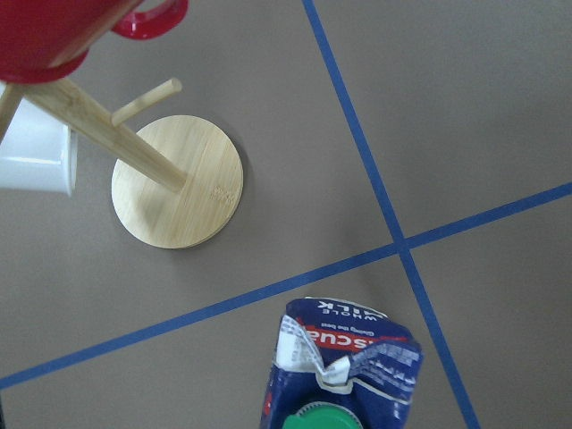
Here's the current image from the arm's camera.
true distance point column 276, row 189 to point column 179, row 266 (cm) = 11.5
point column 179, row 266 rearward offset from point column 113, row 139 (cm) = 11.9
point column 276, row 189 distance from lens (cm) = 38.4
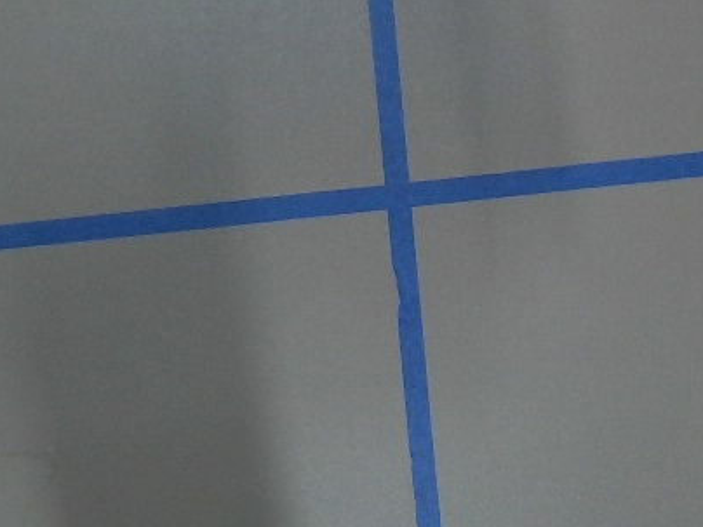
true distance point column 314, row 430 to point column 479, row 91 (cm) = 15.2
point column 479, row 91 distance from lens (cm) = 32.5
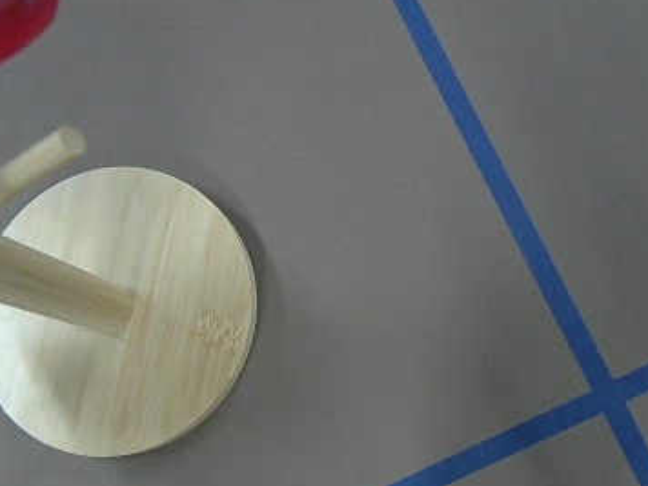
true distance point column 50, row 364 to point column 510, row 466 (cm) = 20.0
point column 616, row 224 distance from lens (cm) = 34.9
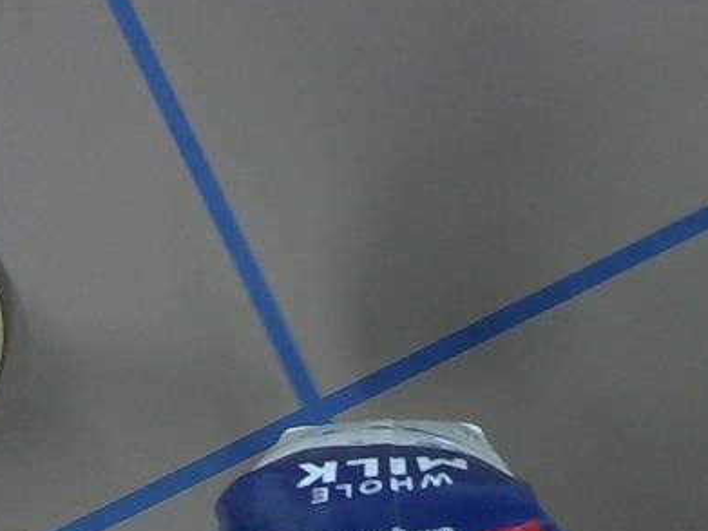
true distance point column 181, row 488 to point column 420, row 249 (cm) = 15.8
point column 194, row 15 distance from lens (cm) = 40.0
